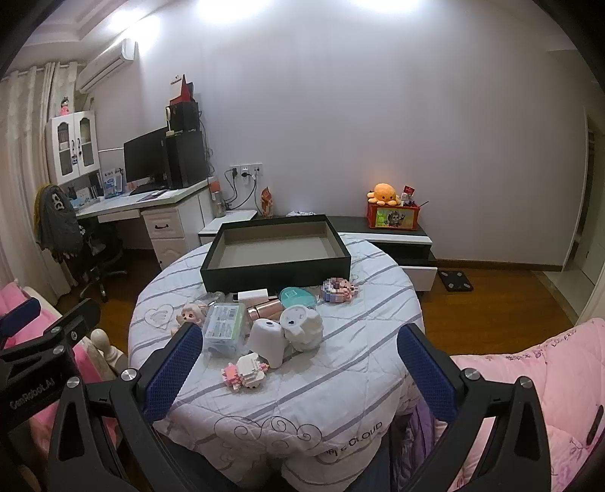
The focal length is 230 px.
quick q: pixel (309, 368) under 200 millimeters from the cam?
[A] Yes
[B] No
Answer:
[B]
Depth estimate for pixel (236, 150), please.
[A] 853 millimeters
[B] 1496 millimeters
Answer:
[B]
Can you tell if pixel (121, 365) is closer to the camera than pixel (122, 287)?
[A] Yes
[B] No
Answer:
[A]
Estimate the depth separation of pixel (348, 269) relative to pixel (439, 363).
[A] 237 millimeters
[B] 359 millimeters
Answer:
[B]
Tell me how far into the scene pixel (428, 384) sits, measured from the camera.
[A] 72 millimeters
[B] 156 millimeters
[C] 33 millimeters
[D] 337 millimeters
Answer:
[A]
